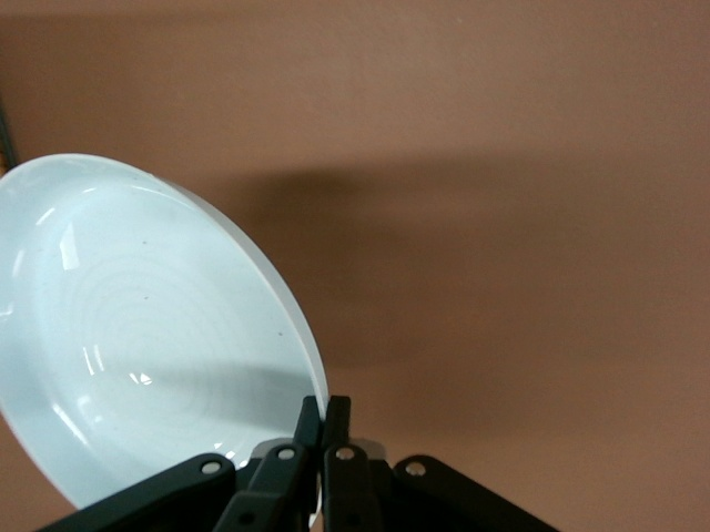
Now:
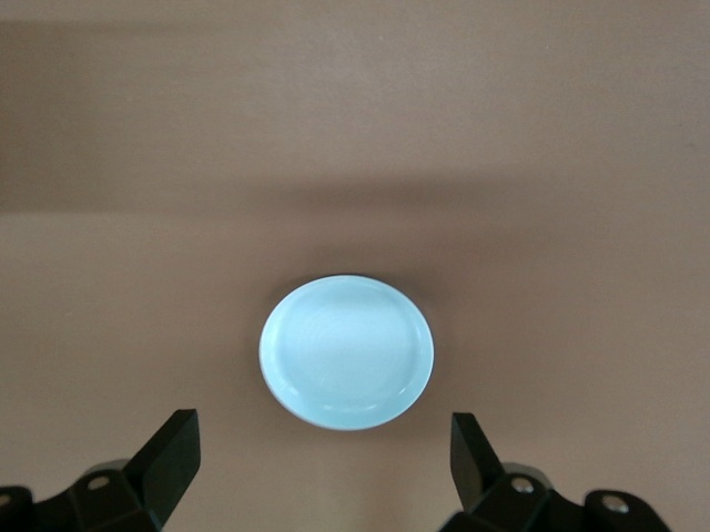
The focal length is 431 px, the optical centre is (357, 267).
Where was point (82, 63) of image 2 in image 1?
[131, 58]
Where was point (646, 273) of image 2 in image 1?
out of view
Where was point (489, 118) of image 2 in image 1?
[580, 108]
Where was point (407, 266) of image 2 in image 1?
[479, 273]
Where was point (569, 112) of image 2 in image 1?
[674, 100]
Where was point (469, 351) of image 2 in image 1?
[544, 365]
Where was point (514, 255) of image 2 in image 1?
[599, 261]
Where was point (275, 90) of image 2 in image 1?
[339, 82]
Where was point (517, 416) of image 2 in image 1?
[594, 433]
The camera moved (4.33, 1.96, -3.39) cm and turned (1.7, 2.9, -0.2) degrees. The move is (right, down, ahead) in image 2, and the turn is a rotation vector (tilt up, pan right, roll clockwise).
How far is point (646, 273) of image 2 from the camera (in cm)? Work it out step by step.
Match in image 1: out of view, so can't triangulate
Estimated depth ~ 43.9 cm
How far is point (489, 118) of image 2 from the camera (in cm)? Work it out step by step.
Match in image 1: (580, 108)
Lens distortion: small
Corrected for the turn = (580, 108) rotated by (-1.7, -2.9, 0.2) degrees = (551, 127)
Parallax in x = 551 - 489 = 62 px
Pixels from centre = 551 - 357 = 194 px
Depth = (focal length * move right - pixels from centre * move ahead) / parallax = (431 * 4.33 - 194 * (-3.39)) / 62 = (1866.23 - (-657.66)) / 62 = 2523.89 / 62 = 40.7 cm
